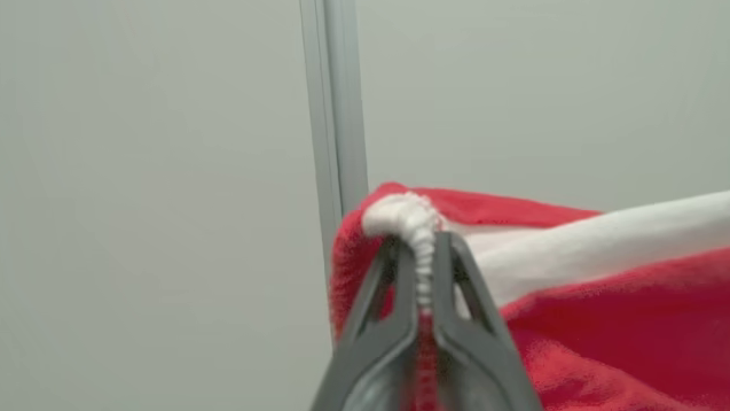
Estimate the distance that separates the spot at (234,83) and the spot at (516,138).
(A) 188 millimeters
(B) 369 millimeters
(B)
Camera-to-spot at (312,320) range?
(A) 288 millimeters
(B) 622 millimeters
(B)
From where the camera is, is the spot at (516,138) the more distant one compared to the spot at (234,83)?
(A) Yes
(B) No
(A)
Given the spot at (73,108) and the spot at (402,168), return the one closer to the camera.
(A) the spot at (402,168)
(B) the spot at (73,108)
(B)
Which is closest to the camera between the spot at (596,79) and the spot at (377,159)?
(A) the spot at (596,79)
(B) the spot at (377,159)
(B)
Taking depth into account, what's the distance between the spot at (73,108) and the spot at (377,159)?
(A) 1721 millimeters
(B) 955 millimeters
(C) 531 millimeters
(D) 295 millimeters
(D)
